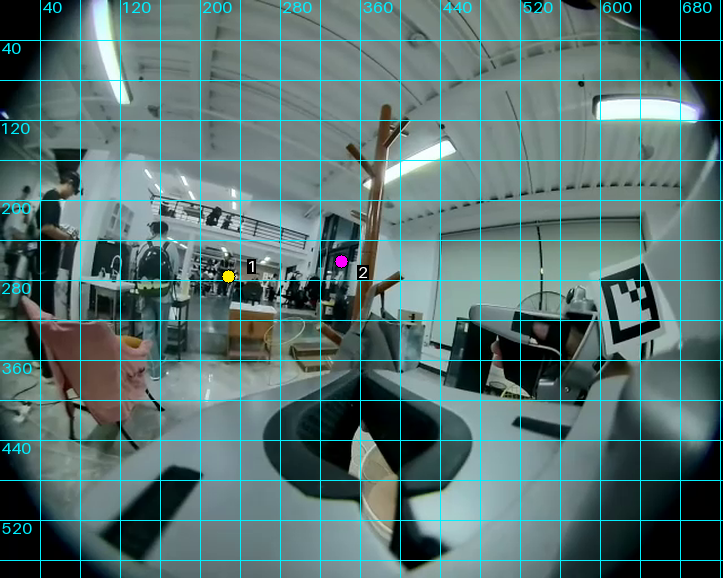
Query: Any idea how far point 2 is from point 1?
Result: 3.33 m.
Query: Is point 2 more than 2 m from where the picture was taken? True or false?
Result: True.
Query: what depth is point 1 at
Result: 3.80 m.
